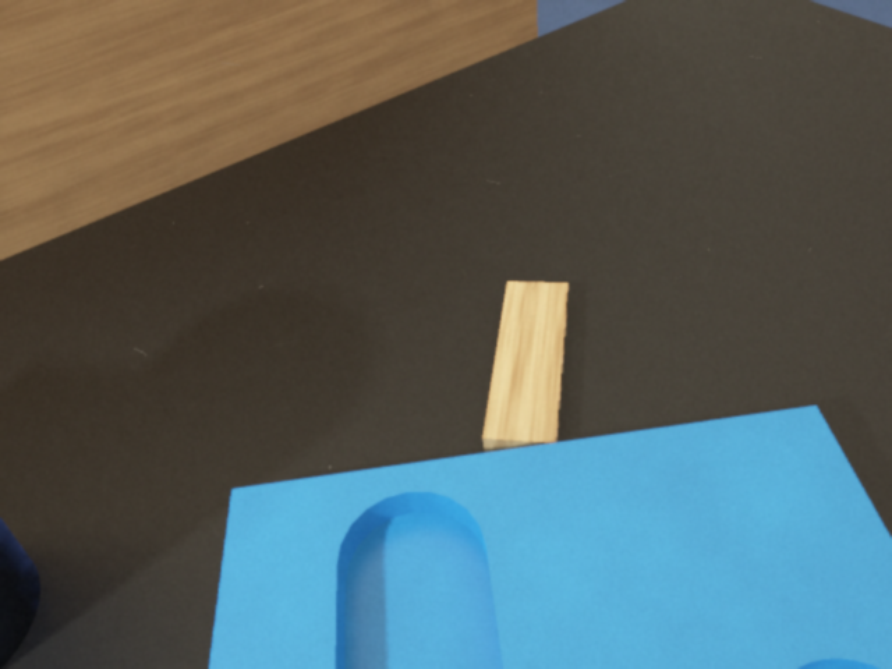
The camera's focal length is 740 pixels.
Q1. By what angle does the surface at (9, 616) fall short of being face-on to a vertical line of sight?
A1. 83°.

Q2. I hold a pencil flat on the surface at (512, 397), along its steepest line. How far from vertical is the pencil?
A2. 90°.

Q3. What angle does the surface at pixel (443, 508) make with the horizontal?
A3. 89°.

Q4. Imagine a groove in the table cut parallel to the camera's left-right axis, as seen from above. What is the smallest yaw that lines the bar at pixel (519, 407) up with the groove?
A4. 81°.

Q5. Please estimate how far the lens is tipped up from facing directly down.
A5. 44°.

